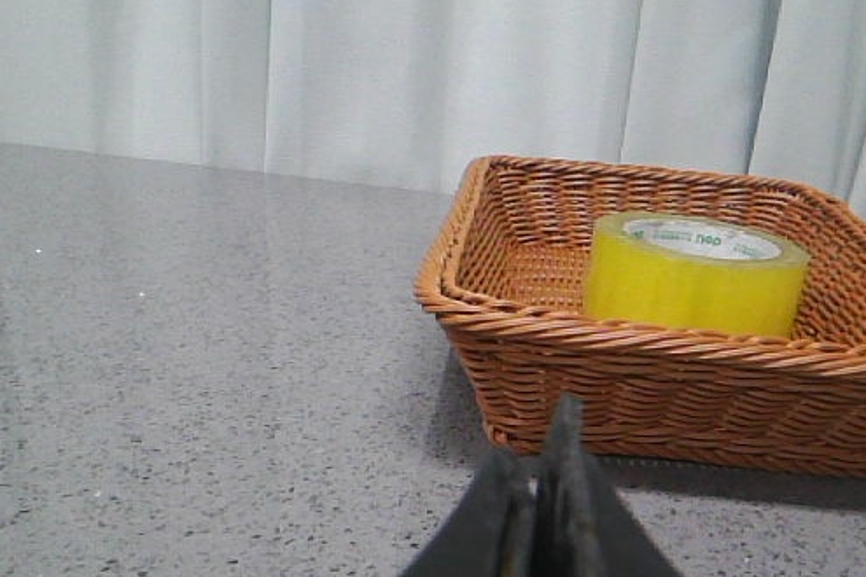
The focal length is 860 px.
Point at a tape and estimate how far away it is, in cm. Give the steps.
Pixel: (672, 270)
Endpoints: (590, 261), (802, 285)
Size in pixels = √((802 − 590)² + (285 − 261)²) = 213 px
True size ≈ 10.5 cm
Distance from the camera = focal length × true size / size in pixels = 860 × 10.5 / 213 = 42.4 cm
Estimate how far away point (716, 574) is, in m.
0.281
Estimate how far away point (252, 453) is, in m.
0.320
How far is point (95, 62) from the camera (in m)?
0.747
